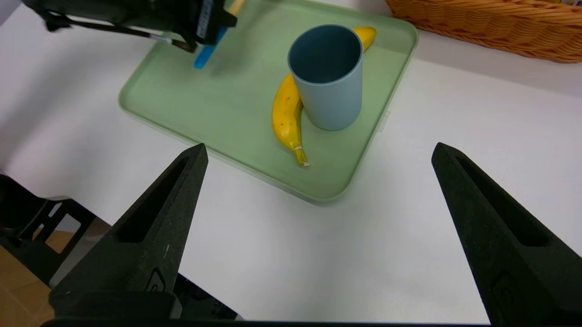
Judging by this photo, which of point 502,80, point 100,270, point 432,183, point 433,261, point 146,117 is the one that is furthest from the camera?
point 146,117

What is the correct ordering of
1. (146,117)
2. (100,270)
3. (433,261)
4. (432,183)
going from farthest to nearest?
(146,117)
(432,183)
(433,261)
(100,270)

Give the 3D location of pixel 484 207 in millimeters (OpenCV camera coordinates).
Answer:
(53, 12, 81)

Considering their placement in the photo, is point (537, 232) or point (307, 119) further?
point (307, 119)

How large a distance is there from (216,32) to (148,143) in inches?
8.20

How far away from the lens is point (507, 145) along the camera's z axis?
1.031 feet

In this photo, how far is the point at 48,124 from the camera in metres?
0.477

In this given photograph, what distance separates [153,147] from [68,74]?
0.258 meters

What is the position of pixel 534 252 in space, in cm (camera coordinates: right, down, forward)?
(5.6, 2.0, 6.7)

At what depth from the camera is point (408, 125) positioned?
34.6 cm

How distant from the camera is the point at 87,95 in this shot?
1.583ft

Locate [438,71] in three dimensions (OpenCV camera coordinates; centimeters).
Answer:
(17.9, -11.6, 36.2)

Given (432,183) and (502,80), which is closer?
(432,183)

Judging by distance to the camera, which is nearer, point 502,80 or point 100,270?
point 100,270

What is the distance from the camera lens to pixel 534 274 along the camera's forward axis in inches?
2.45

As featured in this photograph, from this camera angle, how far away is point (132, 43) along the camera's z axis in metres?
0.504

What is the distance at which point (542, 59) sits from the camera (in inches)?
13.39

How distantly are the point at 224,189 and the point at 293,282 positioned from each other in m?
0.140

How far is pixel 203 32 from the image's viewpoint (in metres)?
0.284

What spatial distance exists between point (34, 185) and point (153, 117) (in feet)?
0.684

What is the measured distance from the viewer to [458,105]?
1.121ft

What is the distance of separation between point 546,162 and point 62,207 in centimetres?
73.1

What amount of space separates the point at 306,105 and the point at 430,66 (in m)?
0.173
